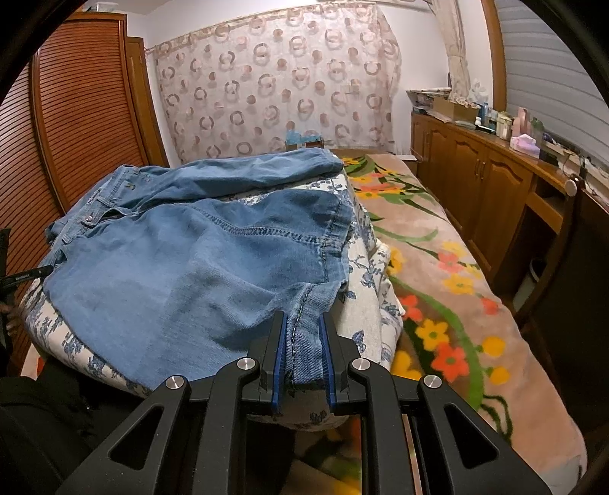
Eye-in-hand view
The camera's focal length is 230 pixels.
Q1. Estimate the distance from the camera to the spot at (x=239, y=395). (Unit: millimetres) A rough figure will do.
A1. 62

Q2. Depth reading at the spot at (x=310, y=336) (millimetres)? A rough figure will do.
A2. 110

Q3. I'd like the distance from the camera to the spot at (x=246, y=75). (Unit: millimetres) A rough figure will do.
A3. 1471

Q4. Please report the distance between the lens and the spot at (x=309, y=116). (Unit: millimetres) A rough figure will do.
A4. 1730

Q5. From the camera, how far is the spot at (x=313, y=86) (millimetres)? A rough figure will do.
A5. 1541

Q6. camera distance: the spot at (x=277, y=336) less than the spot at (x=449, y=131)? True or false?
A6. True.

